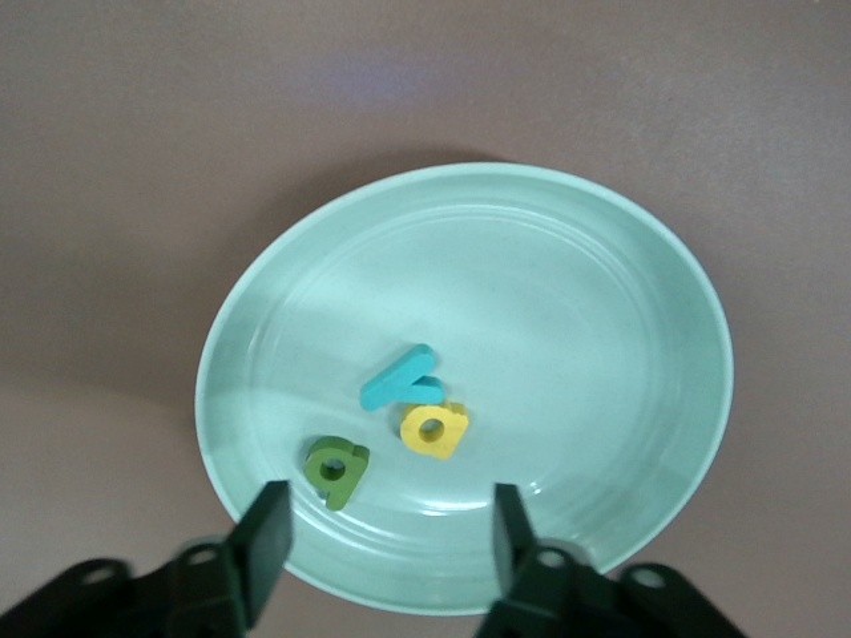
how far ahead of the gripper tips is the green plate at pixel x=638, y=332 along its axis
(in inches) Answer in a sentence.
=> In the pointing direction, the distance still to close between the jaws and the green plate at pixel x=638, y=332 is 1.7 inches.
